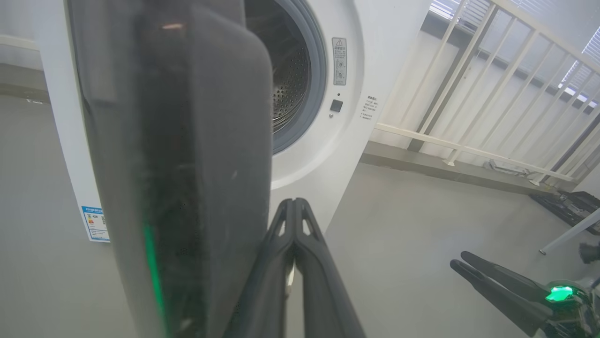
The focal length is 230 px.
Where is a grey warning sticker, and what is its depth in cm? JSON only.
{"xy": [338, 41], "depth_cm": 40.1}
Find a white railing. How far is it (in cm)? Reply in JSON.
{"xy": [538, 161], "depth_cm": 168.4}
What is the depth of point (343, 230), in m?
0.830
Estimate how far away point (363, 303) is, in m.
0.605
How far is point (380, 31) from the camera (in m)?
0.387
